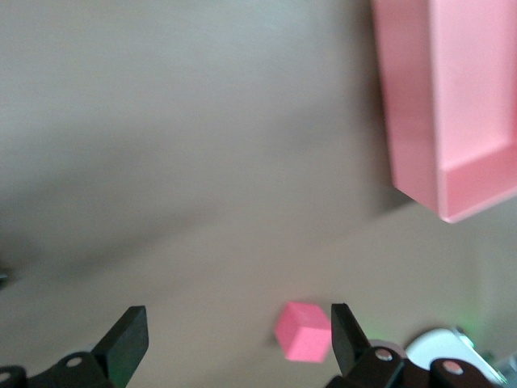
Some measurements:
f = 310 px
### Question for the scene: gripper goes 60 cm ahead in its facing direction — is the pink tray at (447, 62) still beyond it?
[a] Yes [b] No
b

### how far to strafe and how far to raise or lower to aim at the pink tray at (447, 62)
[a] left by 27.3 cm; up by 21.1 cm [b] right by 27.3 cm; up by 21.1 cm [c] left by 27.3 cm; down by 21.1 cm [d] right by 27.3 cm; down by 21.1 cm
b

